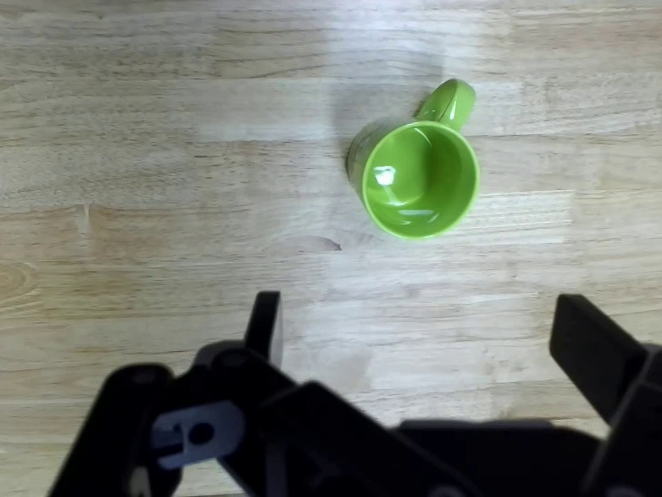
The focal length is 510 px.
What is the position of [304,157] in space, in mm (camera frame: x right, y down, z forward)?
(-23, -80, 444)

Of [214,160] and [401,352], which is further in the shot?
[401,352]

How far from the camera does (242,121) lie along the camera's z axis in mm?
431

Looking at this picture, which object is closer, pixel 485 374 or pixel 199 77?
pixel 199 77

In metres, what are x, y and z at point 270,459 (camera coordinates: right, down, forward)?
(-0.012, 0.041, 0.097)

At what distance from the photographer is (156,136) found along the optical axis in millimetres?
429

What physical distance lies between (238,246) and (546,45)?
1.045ft

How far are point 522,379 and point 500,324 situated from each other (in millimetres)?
72

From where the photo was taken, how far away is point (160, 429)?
0.101 meters

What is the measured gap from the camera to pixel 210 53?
0.413 meters

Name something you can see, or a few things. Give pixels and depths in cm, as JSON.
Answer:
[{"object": "mug", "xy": [423, 179], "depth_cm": 44.9}]

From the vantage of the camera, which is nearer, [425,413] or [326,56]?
[326,56]

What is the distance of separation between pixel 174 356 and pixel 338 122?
0.273 m

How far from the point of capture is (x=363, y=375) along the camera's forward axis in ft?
1.694

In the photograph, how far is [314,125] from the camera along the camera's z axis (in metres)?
0.436

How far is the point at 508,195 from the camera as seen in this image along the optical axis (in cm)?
46.9

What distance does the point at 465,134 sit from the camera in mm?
449

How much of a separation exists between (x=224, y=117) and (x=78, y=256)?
7.25 inches
